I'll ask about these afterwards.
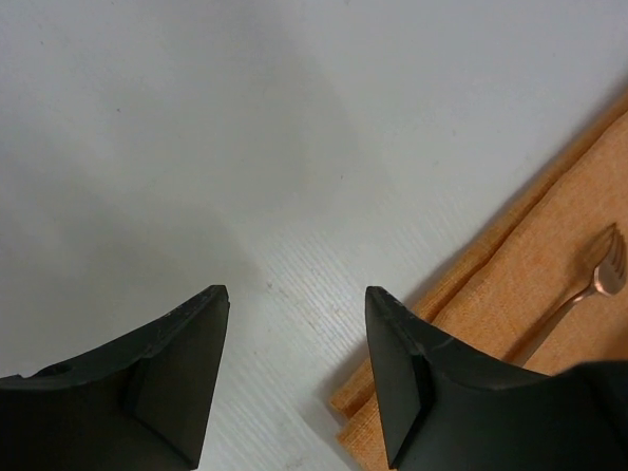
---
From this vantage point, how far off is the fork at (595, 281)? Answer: 27.0 centimetres.
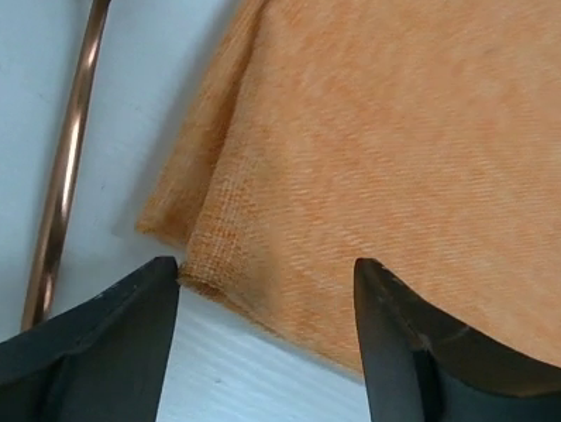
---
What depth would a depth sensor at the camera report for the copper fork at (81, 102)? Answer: 16.6 centimetres, roughly.
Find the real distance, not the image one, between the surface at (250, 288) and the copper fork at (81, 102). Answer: That's roughly 7.6 centimetres.
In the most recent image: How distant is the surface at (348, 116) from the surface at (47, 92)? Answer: It's about 9.9 centimetres.
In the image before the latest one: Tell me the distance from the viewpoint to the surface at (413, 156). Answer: It's about 24.1 centimetres away.
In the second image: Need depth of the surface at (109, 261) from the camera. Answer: 17.4 centimetres from the camera.
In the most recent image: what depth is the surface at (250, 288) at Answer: Approximately 17.4 centimetres.
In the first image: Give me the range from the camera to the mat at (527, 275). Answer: Close to 25.1 centimetres.
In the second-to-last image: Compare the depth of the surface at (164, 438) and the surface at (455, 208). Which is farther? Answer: The surface at (455, 208) is the farther one.
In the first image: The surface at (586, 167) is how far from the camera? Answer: I'd estimate 26.9 centimetres.
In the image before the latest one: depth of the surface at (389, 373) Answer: It's about 10.7 centimetres away.
